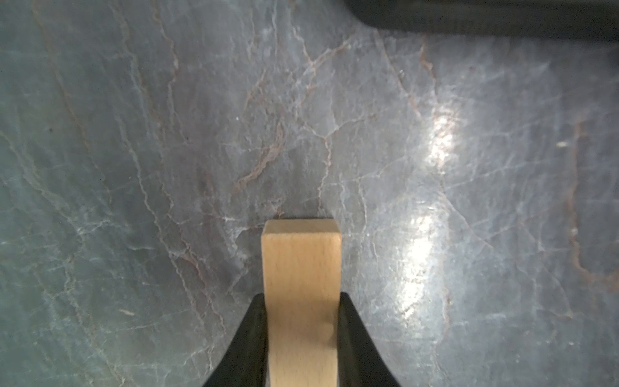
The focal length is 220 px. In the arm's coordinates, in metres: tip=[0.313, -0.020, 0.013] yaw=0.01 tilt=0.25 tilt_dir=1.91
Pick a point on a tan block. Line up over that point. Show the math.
Tan block: pixel (303, 302)
Spot straight below the gripper: (305, 311)
Offset right in the picture ≈ 0.000 m
Offset up in the picture ≈ 0.014 m
Picture right, in the arm's axes = (cos(yaw), sin(yaw)) = (cos(0.01), sin(0.01)) = (1.000, 0.010)
Picture up, in the arm's axes = (-sin(yaw), cos(yaw)) = (-0.010, 1.000)
Move = offset right × picture right + offset up × picture up = 0.000 × (1.000, 0.010) + 0.014 × (-0.010, 1.000) = (0.000, 0.014) m
Target = tip + move = (0.313, -0.020) + (0.000, 0.014) = (0.313, -0.006) m
Distance to move = √(0.000² + 0.014²) = 0.014 m
Lined up already (within 0.02 m)? 0.014 < 0.02, so yes
